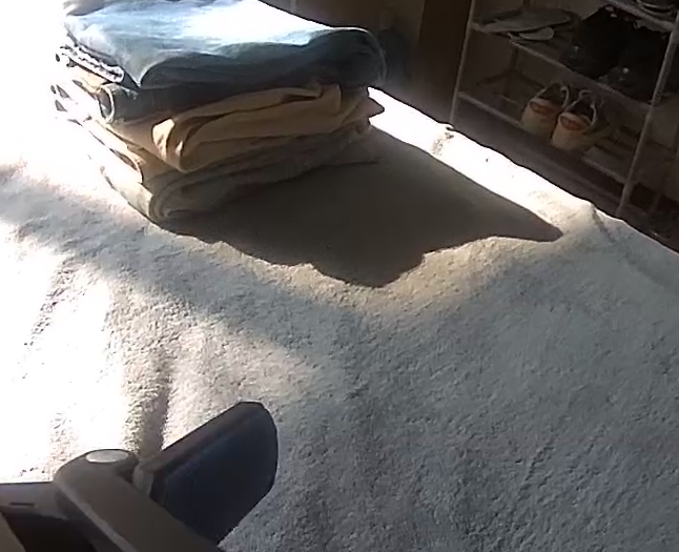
At what distance from the camera does point (114, 283) appear (inches)? Digits only. Answer: 22.3
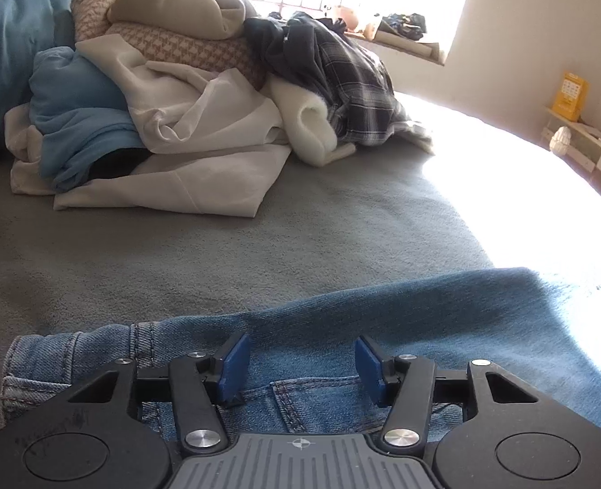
At what distance from the camera does point (536, 174) appear (inches)? Digits only. Answer: 24.6
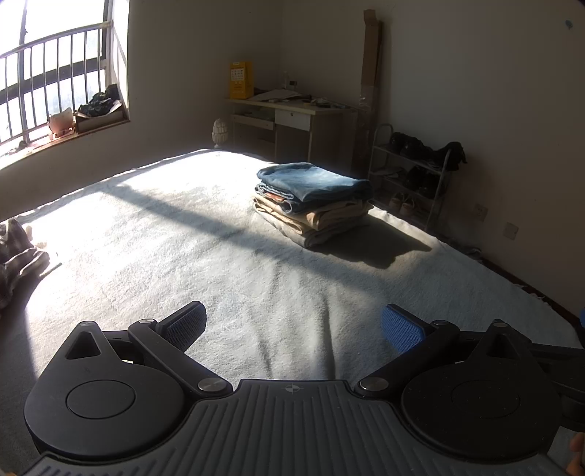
At what distance from the camera does point (521, 317) appear (inches)? Digits only. Answer: 18.6
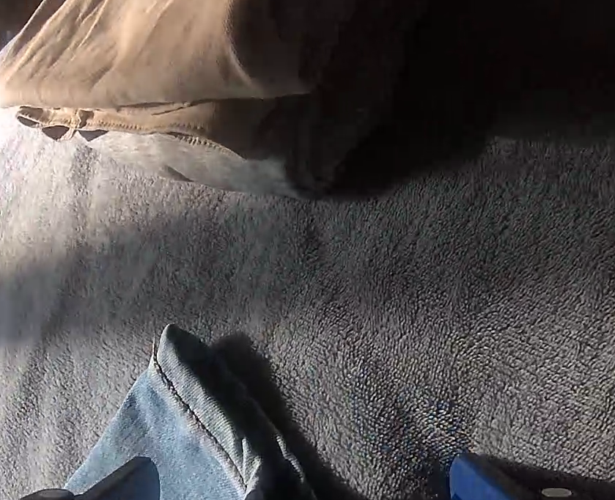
At what distance from the camera does point (572, 212) appear (inches)? Digits only. Answer: 6.2
